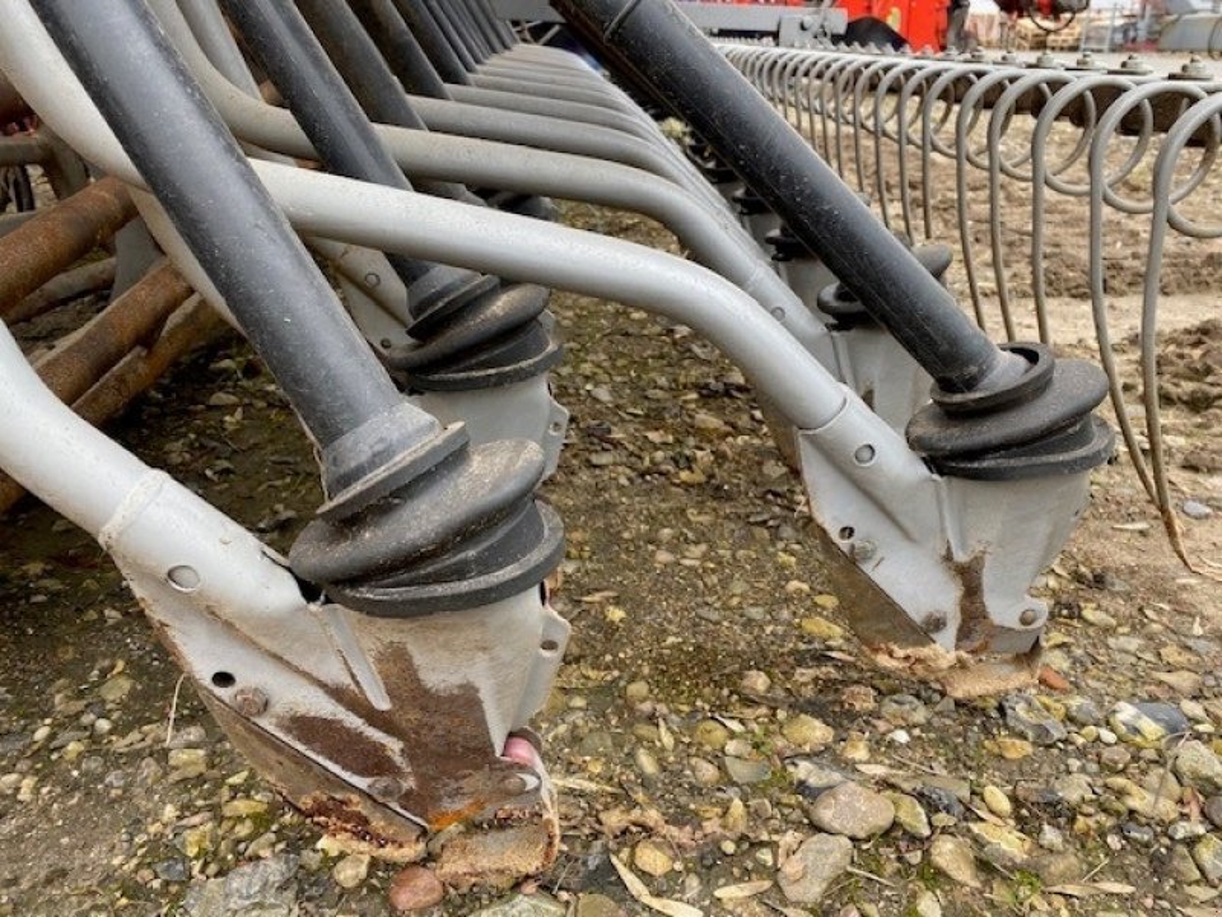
Input: Depth comparison between the pebble @ (853, 812) and the rusty metal tube @ (112, 333): which is farther?
Output: The rusty metal tube is more distant.
Input: Give an estimate of the overall length of the pebble @ (853, 812).
Output: 2.3 in or so.
Input: Width across the pebble @ (853, 812), please.
Output: Approximately 1.4 in.
